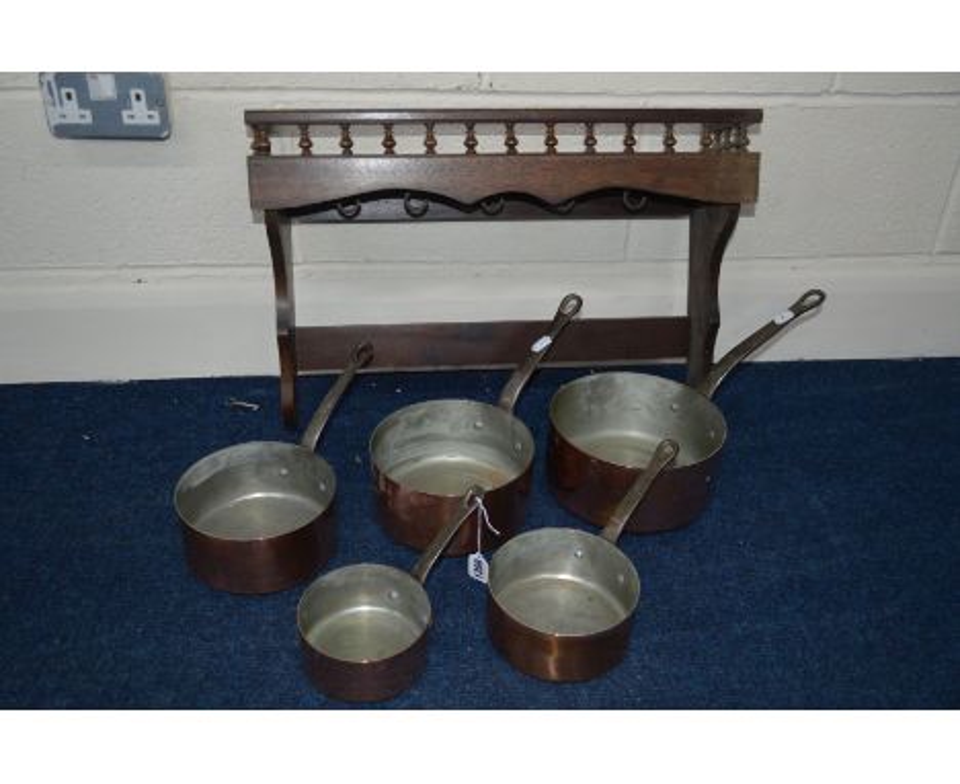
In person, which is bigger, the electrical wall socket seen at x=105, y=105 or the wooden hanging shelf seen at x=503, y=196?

The wooden hanging shelf

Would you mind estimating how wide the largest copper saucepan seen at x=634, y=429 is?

0.2 m

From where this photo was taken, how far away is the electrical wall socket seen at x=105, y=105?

1.5 m

